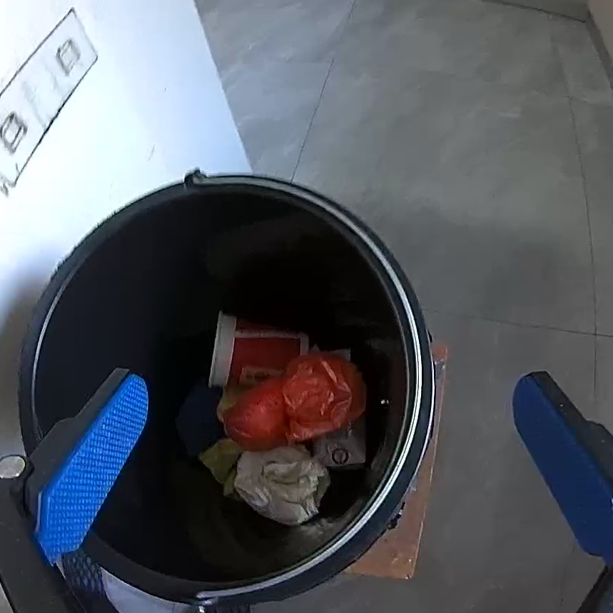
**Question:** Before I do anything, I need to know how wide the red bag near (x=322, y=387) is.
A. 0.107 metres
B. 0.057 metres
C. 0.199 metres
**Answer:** B.

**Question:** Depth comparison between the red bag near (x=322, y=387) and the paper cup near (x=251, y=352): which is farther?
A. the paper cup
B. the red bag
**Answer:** A.

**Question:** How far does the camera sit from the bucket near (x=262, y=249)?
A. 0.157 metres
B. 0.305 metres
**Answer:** B.

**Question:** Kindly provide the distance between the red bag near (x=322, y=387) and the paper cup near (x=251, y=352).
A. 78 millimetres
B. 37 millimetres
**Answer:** A.

